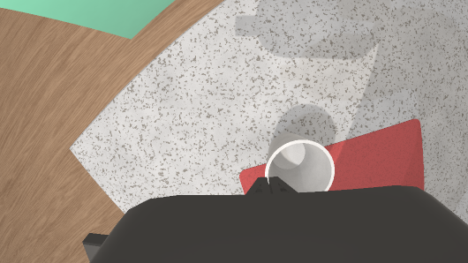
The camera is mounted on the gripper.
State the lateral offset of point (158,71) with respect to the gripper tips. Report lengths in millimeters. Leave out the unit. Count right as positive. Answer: -109
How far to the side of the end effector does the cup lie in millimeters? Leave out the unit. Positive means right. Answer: 56
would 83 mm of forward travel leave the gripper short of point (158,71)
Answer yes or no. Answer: yes
